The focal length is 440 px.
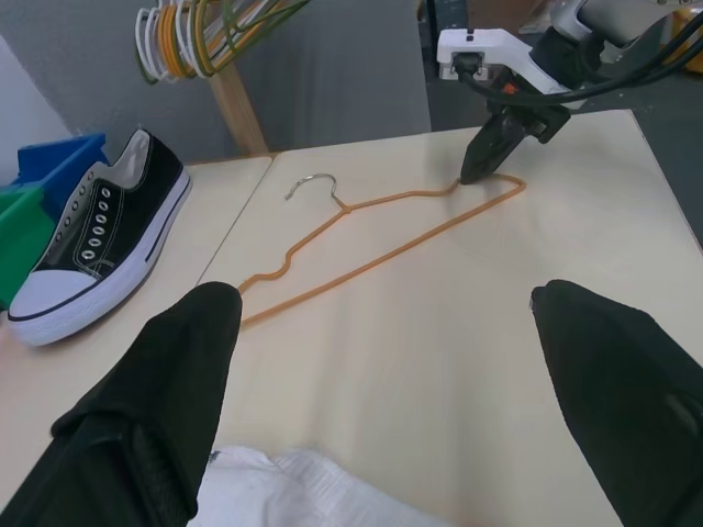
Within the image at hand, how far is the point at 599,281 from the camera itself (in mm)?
276

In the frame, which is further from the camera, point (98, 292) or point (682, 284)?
point (98, 292)

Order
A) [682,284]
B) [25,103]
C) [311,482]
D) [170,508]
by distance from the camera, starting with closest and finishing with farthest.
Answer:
[170,508], [311,482], [682,284], [25,103]

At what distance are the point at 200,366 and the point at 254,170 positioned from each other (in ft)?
1.518

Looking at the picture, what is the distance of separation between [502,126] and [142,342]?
1.065 ft

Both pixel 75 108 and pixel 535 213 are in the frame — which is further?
pixel 75 108

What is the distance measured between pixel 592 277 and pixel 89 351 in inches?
15.07

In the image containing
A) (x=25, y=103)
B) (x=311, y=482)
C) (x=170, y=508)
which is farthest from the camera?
(x=25, y=103)

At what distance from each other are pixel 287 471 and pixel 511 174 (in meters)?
0.307

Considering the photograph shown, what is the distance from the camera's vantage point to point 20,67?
1.913 ft

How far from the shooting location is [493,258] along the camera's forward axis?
31.5 cm

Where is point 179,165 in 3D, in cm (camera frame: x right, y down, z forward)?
(-20.1, -11.8, 50.4)

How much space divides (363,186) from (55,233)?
28.3cm

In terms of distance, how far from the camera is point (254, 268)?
37.5 centimetres

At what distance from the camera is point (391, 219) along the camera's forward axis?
0.379m

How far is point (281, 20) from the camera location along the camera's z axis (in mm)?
442

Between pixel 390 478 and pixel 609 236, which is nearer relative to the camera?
pixel 390 478

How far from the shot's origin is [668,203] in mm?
313

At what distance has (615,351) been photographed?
72 millimetres

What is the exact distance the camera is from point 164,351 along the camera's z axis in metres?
0.071

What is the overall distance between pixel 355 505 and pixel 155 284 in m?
0.279

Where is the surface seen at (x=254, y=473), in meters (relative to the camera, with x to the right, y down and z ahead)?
(-0.048, 0.104, 0.212)

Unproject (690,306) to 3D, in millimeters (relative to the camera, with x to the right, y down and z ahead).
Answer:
(199, 24, 248)
